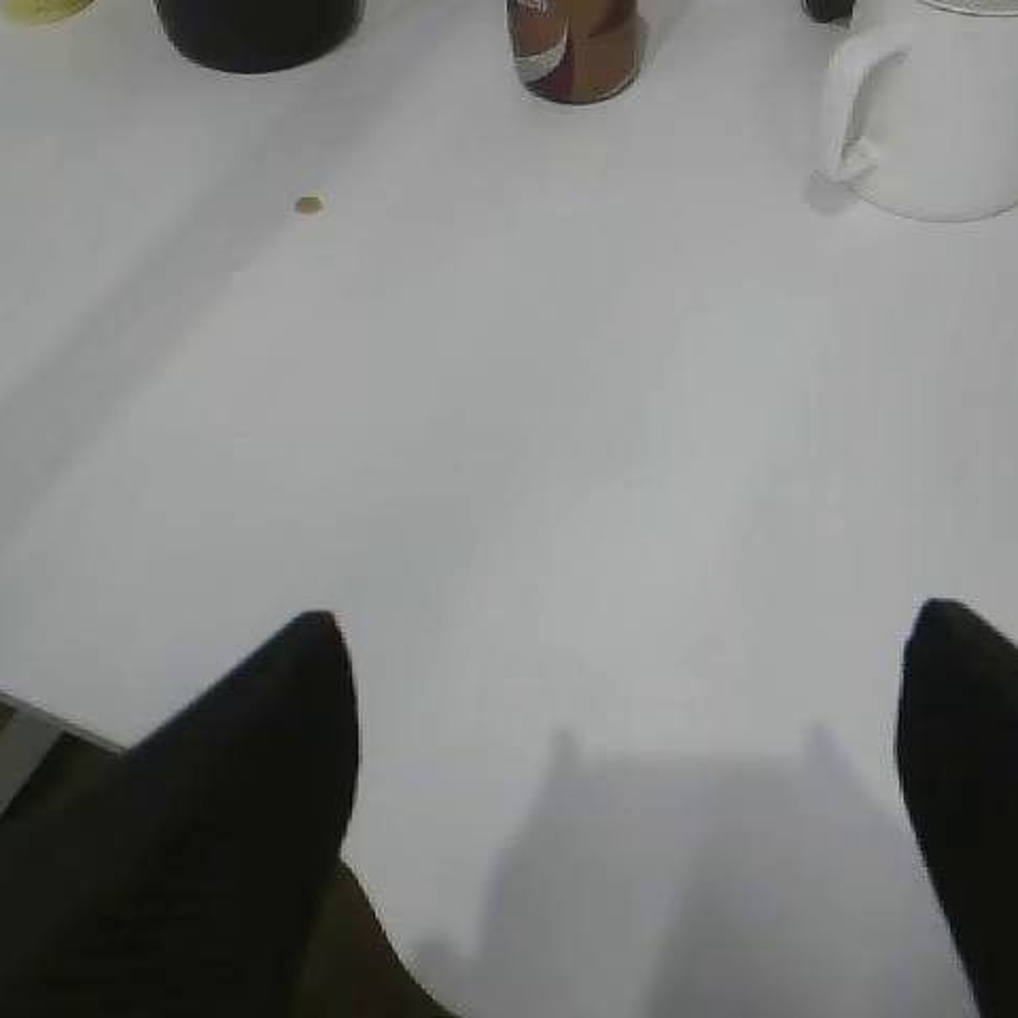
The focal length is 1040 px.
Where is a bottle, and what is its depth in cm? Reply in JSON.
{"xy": [247, 37], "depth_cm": 46.6}
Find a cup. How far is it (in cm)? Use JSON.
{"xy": [944, 90], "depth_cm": 36.7}
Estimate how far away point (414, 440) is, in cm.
35.4
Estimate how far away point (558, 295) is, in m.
0.392
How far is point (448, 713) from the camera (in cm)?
29.7
